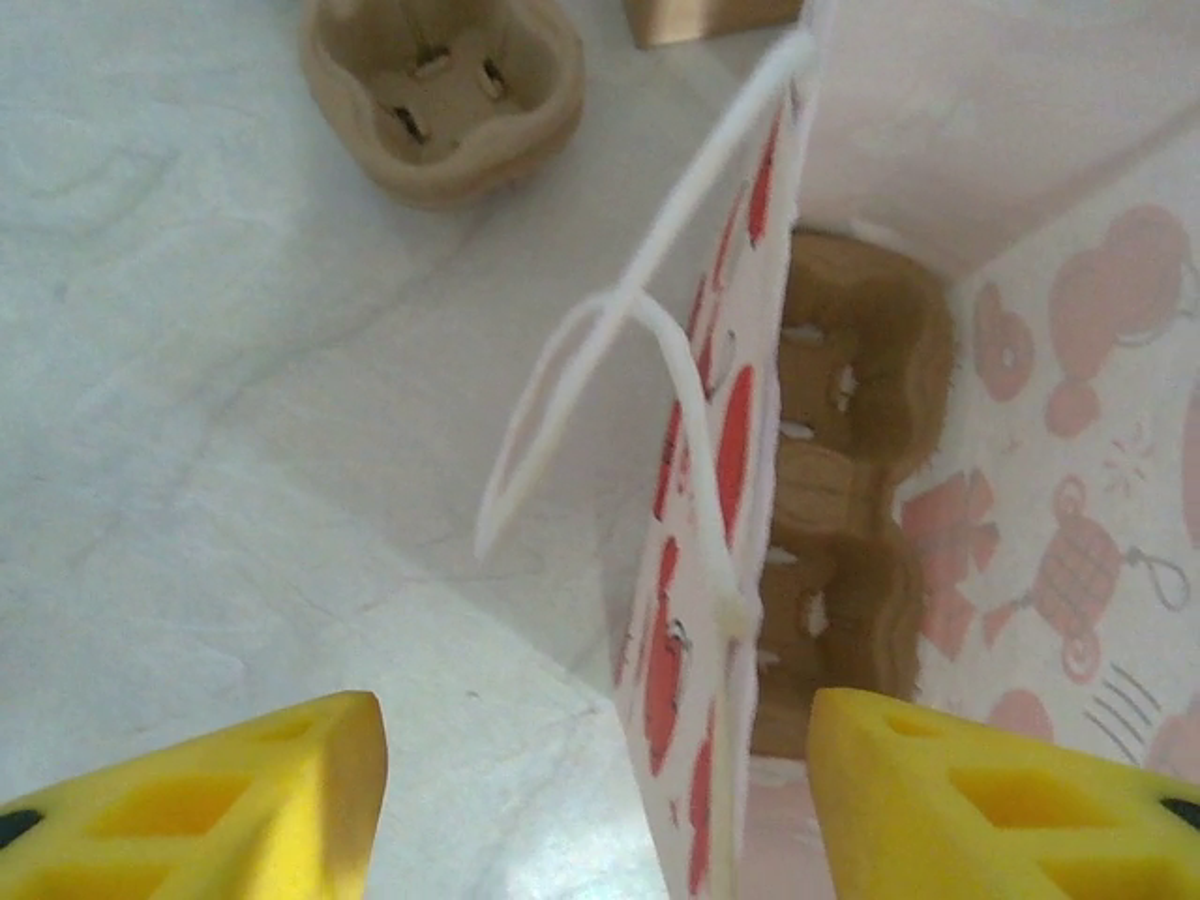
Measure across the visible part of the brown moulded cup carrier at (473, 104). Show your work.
Real size ≈ 10.8 cm
Edges: (317, 104), (582, 104)
Size in the image = 582 - 317 = 265 px
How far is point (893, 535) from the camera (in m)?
0.30
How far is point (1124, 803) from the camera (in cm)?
6.2
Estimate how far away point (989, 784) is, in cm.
7.0
